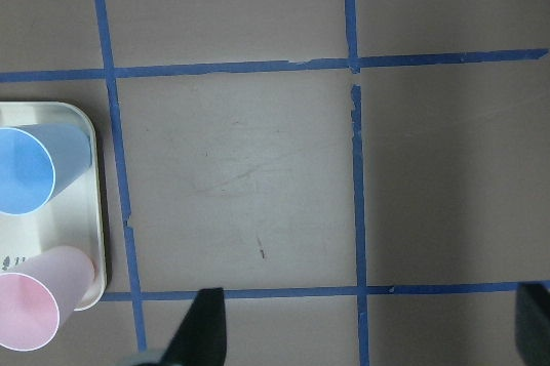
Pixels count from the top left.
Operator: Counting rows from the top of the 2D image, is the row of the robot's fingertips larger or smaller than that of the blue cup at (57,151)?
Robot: larger
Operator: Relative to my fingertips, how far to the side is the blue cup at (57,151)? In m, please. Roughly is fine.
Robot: left 0.25 m
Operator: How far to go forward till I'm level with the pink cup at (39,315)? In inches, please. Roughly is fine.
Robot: approximately 11 in
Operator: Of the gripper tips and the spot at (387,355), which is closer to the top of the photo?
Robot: the gripper tips
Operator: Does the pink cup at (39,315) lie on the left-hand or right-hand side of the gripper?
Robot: left
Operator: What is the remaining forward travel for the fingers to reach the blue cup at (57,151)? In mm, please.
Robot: approximately 253 mm
